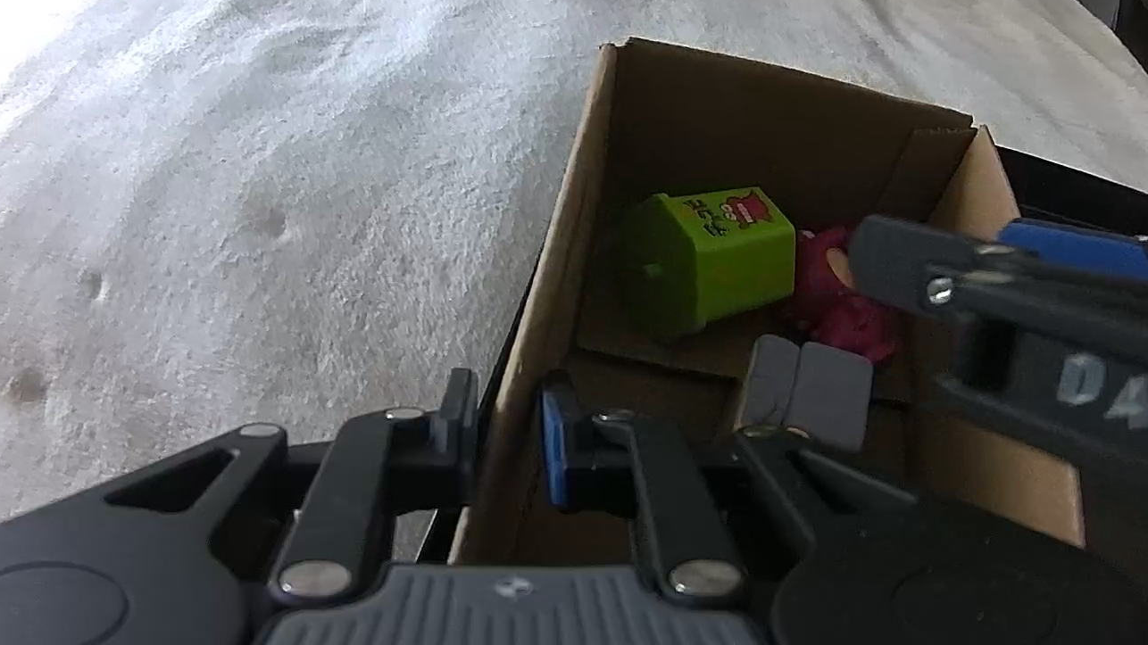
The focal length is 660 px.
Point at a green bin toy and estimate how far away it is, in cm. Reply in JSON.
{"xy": [720, 253], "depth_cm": 20.3}
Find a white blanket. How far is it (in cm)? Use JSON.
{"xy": [154, 193], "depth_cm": 32.7}
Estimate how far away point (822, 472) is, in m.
0.083
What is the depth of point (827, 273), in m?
0.218
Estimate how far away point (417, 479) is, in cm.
9.3
